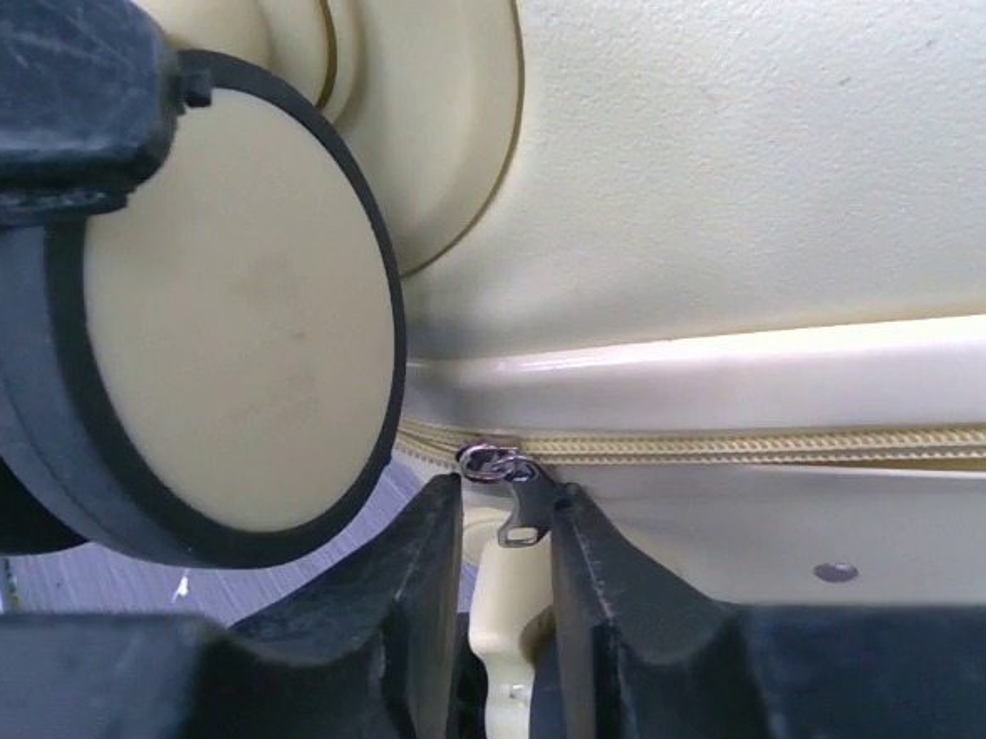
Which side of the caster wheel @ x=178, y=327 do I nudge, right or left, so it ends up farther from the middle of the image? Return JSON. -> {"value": "right"}
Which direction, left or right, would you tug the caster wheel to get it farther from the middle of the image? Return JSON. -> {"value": "left"}
